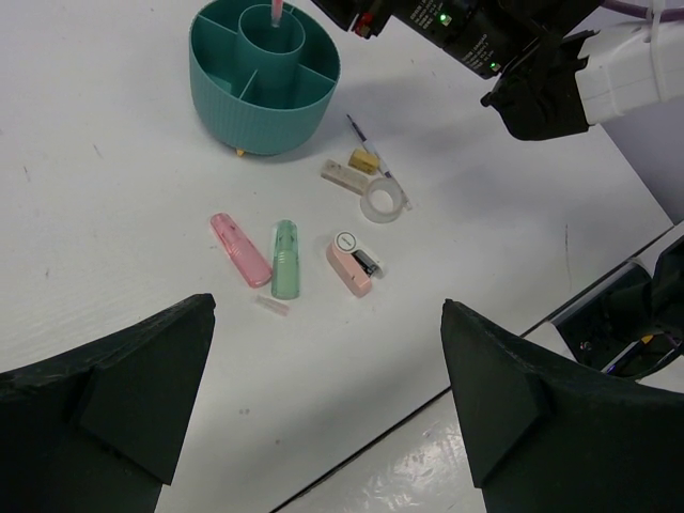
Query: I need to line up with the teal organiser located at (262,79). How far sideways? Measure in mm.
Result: left: 74
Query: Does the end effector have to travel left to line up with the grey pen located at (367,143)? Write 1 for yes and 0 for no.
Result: 0
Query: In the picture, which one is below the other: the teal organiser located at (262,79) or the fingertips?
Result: the fingertips
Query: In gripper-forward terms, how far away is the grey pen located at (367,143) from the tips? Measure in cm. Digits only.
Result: 36.4
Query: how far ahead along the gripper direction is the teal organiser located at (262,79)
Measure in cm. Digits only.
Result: 31.0
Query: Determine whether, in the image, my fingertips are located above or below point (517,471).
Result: above
